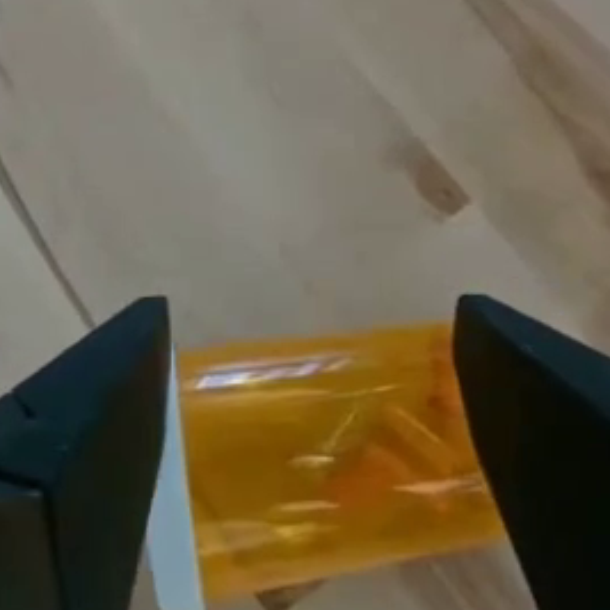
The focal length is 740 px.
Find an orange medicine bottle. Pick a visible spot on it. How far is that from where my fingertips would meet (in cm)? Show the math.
Where the fingertips would meet: pixel (330, 334), depth ≈ 10.9 cm
Orange medicine bottle: pixel (318, 458), depth ≈ 14.5 cm
Ahead = object depth - fingertip depth = 14.5 - 10.9 = 3.6 cm
Right of the fingertips ≈ 0.1 cm
Down from the fingertips ≈ 3.1 cm
Distance = sqrt(ahead^2 + right^2 + down^2) = sqrt(3.6^2 + 0.1^2 + 3.1^2) = 4.8 cm
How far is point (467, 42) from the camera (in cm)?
18.7
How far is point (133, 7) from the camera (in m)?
0.189
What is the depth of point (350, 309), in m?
0.163
